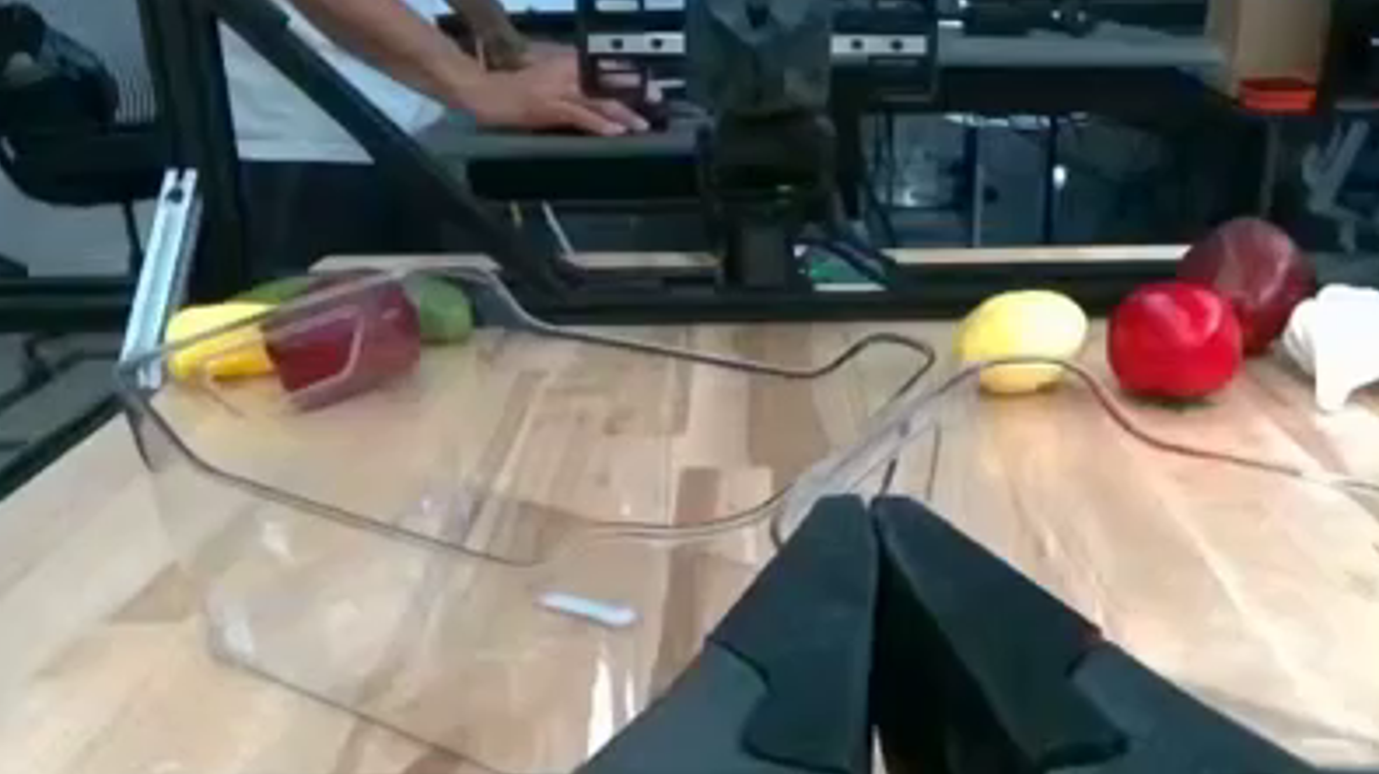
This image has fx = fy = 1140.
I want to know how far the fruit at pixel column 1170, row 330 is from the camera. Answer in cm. 60.9
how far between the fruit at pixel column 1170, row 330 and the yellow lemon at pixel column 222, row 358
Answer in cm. 52.9
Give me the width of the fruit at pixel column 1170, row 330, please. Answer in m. 0.069
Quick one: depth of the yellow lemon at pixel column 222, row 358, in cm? 64.7
